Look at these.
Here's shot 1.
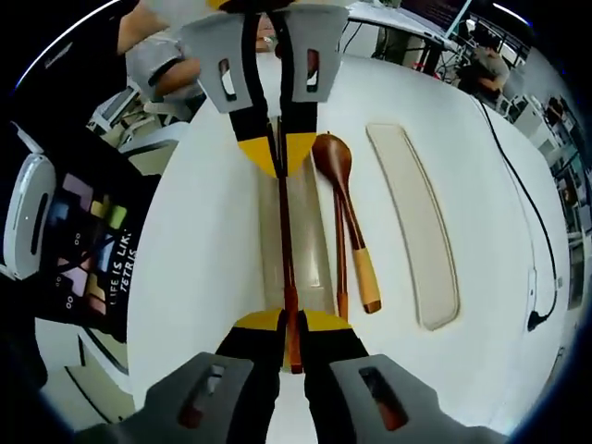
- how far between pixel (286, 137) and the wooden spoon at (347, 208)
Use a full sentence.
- In the real scene, pixel (286, 137) and the wooden spoon at (347, 208) are separated by 0.084 m, point to point.
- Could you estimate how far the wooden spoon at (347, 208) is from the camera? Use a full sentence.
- The wooden spoon at (347, 208) sits 0.169 m from the camera.
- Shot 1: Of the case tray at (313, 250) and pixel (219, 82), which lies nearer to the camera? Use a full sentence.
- Measured from the camera, the closer of the case tray at (313, 250) and pixel (219, 82) is pixel (219, 82).
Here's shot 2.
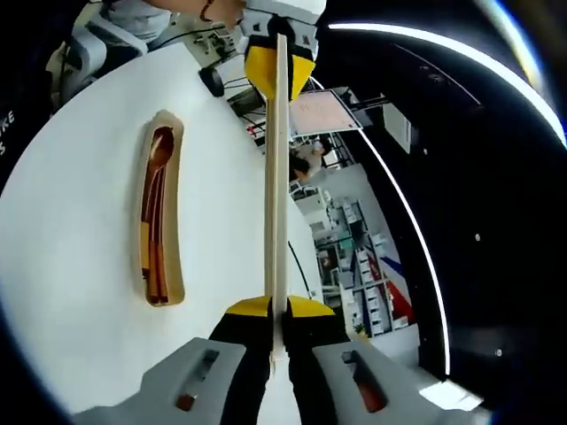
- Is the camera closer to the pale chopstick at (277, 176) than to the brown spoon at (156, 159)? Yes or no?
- Yes.
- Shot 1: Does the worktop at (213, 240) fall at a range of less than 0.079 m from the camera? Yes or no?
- No.
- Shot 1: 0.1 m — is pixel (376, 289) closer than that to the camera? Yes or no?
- No.
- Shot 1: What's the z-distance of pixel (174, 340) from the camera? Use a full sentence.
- The z-distance from the camera to pixel (174, 340) is 0.136 m.
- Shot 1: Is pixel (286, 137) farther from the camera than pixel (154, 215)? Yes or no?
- No.
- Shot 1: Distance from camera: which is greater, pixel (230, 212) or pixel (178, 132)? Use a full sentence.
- Depth comparison of pixel (230, 212) and pixel (178, 132): the farther is pixel (178, 132).
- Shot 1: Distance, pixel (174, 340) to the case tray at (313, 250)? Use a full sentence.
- distance from pixel (174, 340) to the case tray at (313, 250) is roughly 0.163 m
